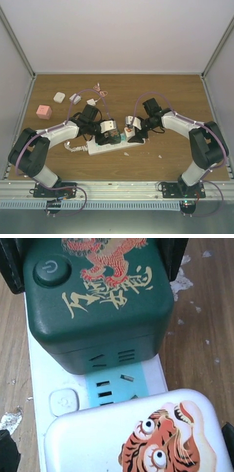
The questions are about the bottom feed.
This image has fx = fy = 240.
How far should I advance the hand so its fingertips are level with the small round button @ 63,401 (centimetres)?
4.1
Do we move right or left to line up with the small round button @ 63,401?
left
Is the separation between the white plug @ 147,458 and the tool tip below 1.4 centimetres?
No.
